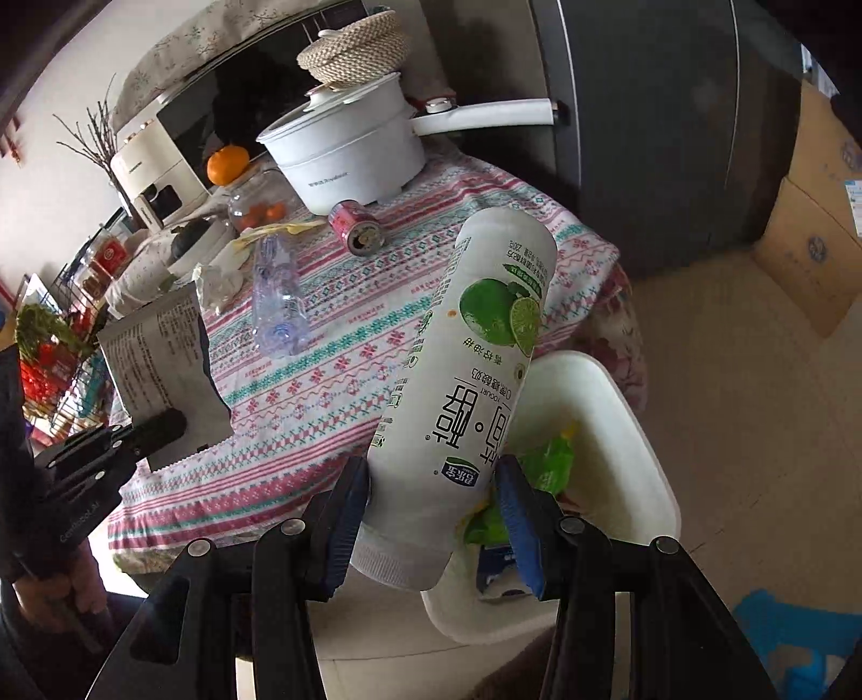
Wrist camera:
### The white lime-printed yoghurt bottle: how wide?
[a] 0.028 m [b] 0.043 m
[b] 0.043 m

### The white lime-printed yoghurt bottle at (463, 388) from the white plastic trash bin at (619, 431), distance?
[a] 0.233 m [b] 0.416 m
[a] 0.233 m

